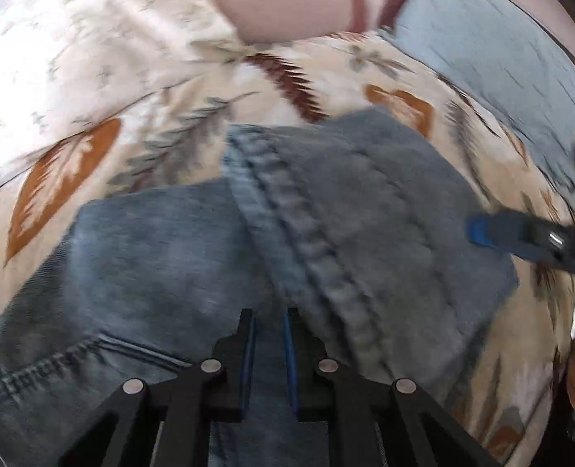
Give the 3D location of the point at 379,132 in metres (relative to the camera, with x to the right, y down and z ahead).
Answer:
(0.064, -0.070, 0.159)

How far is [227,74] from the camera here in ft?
0.84

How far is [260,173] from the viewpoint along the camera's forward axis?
0.12 m

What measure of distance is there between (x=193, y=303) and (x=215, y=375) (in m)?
0.05

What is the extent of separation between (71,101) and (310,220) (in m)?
0.25

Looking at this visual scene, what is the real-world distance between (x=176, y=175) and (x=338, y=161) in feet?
0.38

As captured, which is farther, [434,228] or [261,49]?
[261,49]

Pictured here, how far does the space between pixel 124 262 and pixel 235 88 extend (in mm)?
219

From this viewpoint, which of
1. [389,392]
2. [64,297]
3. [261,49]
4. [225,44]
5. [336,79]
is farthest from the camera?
[261,49]

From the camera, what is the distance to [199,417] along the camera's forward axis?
0.170ft

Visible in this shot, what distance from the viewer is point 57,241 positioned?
0.426 feet

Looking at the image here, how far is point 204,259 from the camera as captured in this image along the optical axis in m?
0.13

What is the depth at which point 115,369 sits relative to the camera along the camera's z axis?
0.08m

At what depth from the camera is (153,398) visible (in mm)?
58

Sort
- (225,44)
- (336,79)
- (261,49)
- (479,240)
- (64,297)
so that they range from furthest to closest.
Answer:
1. (261,49)
2. (336,79)
3. (225,44)
4. (479,240)
5. (64,297)

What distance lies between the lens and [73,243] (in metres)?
0.11

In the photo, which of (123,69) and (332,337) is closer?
(332,337)

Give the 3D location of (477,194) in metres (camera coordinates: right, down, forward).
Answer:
(0.212, -0.047, 0.223)

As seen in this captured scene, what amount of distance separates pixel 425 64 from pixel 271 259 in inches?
24.13

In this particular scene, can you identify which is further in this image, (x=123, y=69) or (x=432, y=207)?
(x=123, y=69)

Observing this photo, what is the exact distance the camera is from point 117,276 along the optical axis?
10.8cm

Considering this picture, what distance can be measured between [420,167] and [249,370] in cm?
14.6

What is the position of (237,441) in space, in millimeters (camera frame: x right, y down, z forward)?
(-21, 93, 85)
